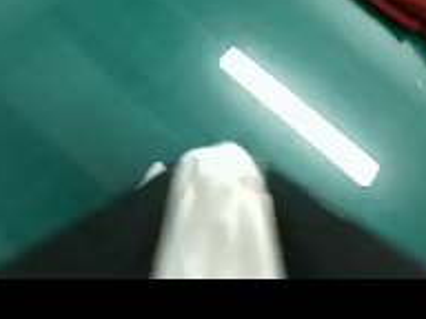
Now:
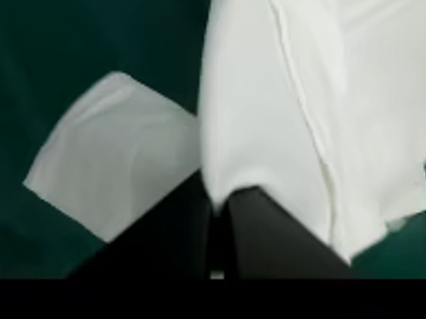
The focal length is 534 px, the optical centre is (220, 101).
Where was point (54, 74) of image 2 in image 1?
out of view
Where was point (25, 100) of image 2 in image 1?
out of view
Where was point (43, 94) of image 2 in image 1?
out of view
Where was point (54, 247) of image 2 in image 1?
out of view
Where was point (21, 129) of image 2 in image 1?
out of view
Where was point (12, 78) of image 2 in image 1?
out of view
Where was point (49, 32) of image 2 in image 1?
out of view
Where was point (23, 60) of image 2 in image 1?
out of view
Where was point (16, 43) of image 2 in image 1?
out of view
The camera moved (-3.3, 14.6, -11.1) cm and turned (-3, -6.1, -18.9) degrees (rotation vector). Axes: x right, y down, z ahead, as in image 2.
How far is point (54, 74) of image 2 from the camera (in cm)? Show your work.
In image 1: out of view, so can't triangulate
Estimated depth ≈ 54.4 cm
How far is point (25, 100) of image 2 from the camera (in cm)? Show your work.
In image 1: out of view, so can't triangulate
Estimated depth ≈ 52.5 cm
